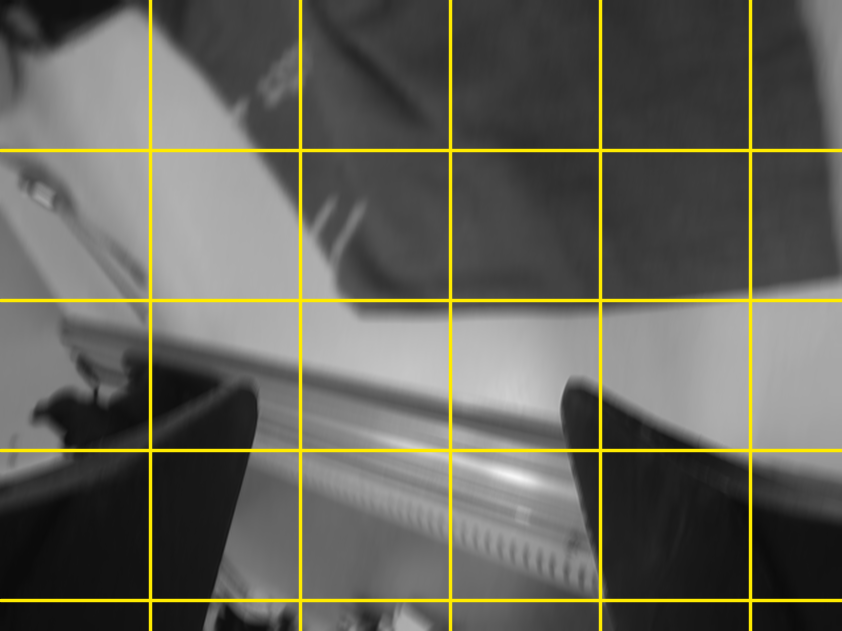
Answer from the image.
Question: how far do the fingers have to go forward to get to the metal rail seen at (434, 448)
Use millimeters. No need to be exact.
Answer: 94 mm

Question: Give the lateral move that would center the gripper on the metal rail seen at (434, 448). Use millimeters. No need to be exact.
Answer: 15 mm to the right

